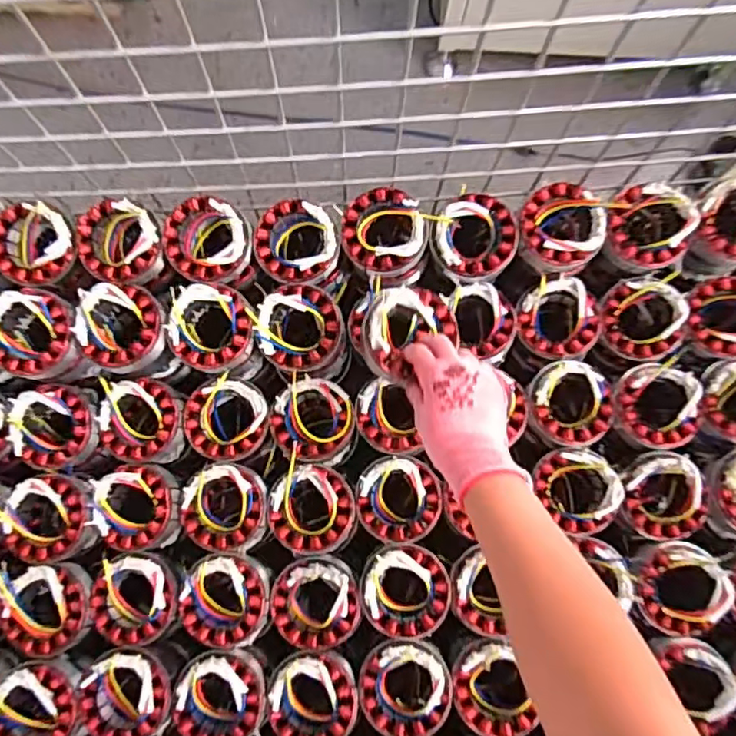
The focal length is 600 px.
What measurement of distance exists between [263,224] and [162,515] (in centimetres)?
31.3

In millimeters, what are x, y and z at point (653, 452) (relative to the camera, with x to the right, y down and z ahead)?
(287, 86, 622)

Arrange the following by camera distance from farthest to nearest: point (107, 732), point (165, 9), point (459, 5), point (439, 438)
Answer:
point (165, 9) > point (459, 5) > point (107, 732) > point (439, 438)

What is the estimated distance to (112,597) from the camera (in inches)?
23.29

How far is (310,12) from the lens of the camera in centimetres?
117.6

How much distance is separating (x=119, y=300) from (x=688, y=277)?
2.064 ft

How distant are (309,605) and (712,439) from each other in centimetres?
47.7

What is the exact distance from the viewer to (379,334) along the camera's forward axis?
1.763 ft

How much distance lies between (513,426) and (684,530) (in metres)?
0.199

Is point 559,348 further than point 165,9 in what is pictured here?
No

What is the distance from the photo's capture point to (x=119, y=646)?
0.578 metres

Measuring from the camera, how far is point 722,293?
2.195 feet

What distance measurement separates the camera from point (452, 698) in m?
0.579

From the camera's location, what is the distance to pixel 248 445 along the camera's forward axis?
0.624m

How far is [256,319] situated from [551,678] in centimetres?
39.8

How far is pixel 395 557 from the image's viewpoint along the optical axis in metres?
0.586

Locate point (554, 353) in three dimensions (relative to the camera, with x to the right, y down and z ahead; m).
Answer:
(0.196, -0.015, 0.648)

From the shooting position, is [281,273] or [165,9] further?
[165,9]

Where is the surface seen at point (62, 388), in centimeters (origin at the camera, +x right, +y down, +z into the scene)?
(-31.9, 2.1, 61.6)

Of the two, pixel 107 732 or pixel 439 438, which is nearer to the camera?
pixel 439 438

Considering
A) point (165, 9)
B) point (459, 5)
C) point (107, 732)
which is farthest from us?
point (165, 9)

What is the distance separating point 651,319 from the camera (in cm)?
68.5

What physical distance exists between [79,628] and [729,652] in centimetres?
64.3
